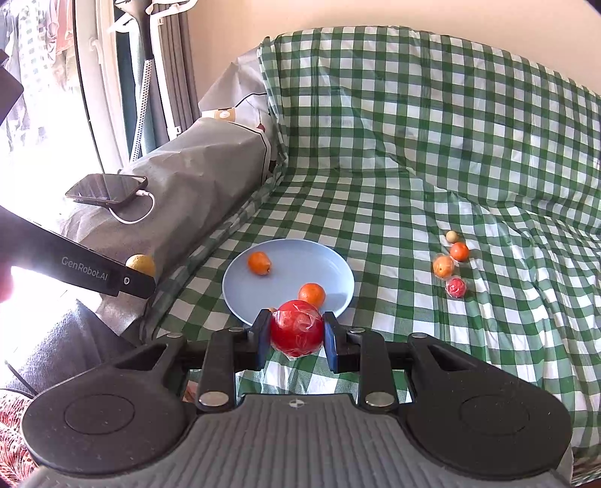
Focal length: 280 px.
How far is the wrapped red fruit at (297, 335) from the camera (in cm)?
12.8
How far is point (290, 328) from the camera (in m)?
0.121
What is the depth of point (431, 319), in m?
0.372
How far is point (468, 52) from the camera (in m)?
0.472
